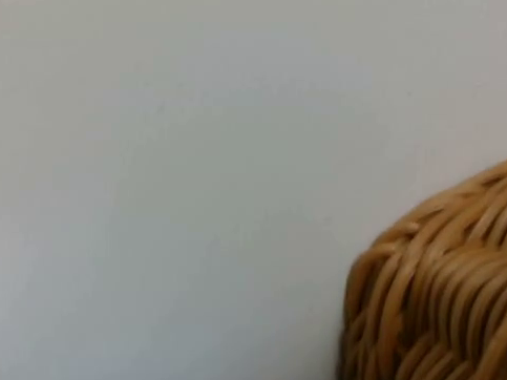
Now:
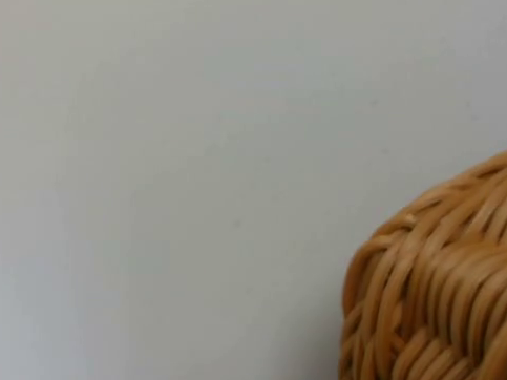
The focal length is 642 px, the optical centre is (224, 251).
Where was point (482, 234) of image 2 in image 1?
moved
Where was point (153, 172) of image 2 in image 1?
[353, 140]
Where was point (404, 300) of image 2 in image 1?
moved
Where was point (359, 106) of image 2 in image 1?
out of view
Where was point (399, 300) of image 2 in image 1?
moved
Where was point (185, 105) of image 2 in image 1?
[424, 58]
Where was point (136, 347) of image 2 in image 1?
[243, 376]
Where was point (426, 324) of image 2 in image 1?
moved
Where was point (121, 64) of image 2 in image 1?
out of view
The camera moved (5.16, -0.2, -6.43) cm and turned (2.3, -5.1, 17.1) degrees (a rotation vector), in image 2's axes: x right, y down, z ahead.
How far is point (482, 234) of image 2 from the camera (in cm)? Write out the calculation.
Match in image 1: it moved, so can't triangulate
Depth ≈ 12.9 cm
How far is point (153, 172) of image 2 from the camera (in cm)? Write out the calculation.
Match in image 1: (353, 140)
Lens distortion: small
Without the rotation = (353, 140) rotated by (-2.3, 5.1, -17.1) degrees = (376, 122)
Parallax in x = 376 − 153 = 223 px
Pixels from centre = 376 − 224 = 152 px
Depth = (focal length × move right − pixels from centre × move ahead) / parallax = (642 × 5.16 − 152 × (-6.43)) / 223 = (3312.72 − (-977.36)) / 223 = 4290.08 / 223 = 19.2 cm
